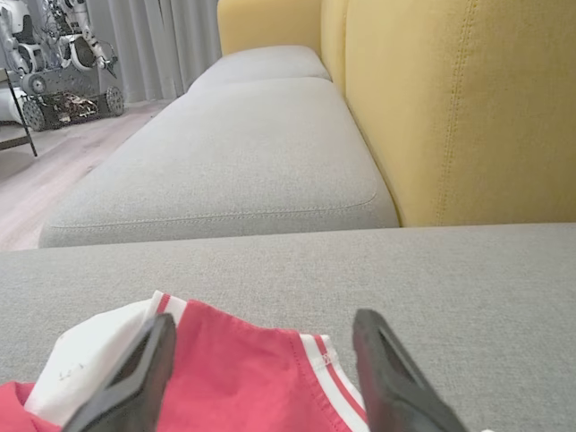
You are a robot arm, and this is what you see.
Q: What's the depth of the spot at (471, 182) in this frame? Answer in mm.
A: 559
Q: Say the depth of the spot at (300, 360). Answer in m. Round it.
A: 0.22
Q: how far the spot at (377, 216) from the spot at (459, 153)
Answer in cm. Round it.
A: 14
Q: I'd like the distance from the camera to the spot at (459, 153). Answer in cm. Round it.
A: 55
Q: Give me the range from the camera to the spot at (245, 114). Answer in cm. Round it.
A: 105
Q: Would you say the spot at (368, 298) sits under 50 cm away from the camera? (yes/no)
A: Yes.
